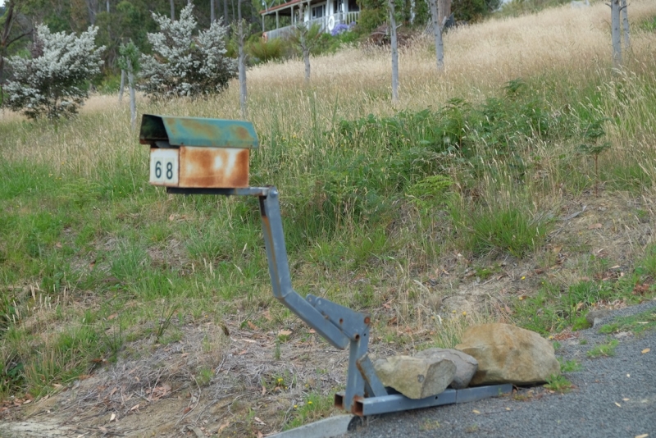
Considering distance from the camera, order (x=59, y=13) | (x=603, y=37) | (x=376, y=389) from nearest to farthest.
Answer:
(x=376, y=389) < (x=603, y=37) < (x=59, y=13)

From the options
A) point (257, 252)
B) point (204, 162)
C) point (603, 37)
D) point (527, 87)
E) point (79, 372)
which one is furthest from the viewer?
point (603, 37)

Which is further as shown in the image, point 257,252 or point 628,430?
point 257,252

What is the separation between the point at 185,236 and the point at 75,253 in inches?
54.7

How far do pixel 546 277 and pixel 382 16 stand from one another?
20312 millimetres

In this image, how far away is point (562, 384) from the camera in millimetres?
3666

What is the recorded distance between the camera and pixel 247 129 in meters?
3.00

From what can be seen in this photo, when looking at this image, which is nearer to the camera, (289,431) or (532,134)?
(289,431)

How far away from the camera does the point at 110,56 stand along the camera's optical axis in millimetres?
35406

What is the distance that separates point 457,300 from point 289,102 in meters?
5.77

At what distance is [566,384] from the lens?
3.67 m

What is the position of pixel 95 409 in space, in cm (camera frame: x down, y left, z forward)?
(146, 177, 492)

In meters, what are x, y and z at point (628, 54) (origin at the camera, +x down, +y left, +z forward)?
(-2.51, -4.59, 9.85)

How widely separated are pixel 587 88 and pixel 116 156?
716cm

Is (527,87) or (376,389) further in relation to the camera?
(527,87)

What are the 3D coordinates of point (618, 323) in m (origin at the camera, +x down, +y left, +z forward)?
(0.74, -2.04, 4.53)

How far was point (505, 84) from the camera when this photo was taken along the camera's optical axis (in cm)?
990

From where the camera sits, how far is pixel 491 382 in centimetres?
375

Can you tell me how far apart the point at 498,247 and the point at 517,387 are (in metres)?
2.83

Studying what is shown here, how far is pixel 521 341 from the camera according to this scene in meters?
3.79

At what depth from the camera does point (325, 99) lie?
11.2 m

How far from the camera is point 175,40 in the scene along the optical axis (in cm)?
1689

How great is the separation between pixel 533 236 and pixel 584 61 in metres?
5.22
